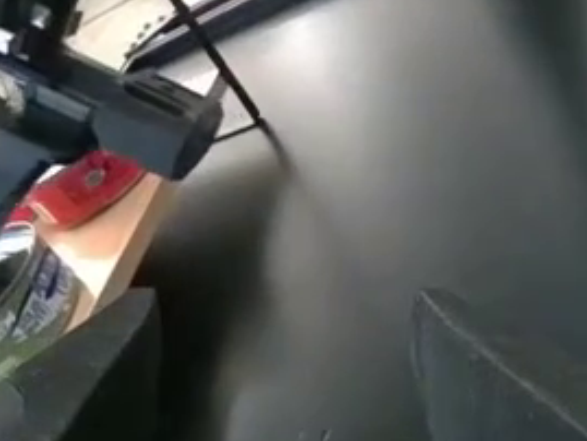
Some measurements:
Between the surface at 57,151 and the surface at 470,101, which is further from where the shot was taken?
It's the surface at 470,101.
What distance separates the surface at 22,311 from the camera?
Estimated at 28.9 cm.
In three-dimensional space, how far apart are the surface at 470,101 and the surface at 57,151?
Around 20.3 cm.
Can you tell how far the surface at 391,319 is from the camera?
Approximately 26.9 cm.
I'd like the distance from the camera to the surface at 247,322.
Around 31.2 cm.
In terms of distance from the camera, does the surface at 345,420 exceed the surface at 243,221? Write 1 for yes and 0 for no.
0
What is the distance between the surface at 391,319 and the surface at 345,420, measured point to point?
Around 4.3 cm, point to point.
